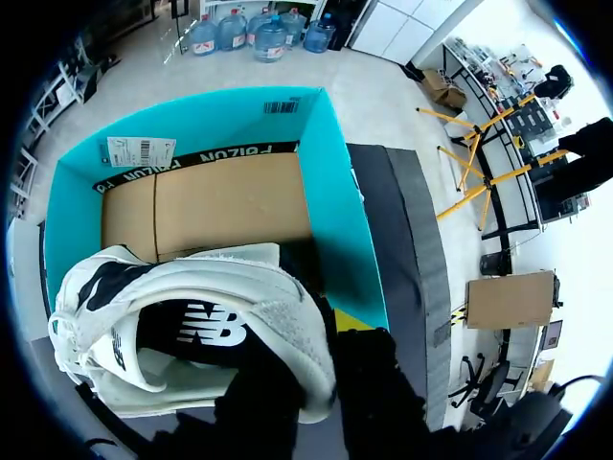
1. What's the camera's distance to the point at (x=412, y=119)?
160.1 cm.
2. Can you see whether the point at (x=261, y=310) or the point at (x=322, y=183) is farther from the camera?
The point at (x=322, y=183).
3. I'd like the distance from the camera to the point at (x=278, y=229).
29.1 cm.
4. is the camera less than 9.7 cm away from the point at (x=287, y=317)
Reply YES or NO.
YES.
5. I need to know if the point at (x=377, y=196) is closer than 20 cm to the camera. Reply YES or NO.
NO.
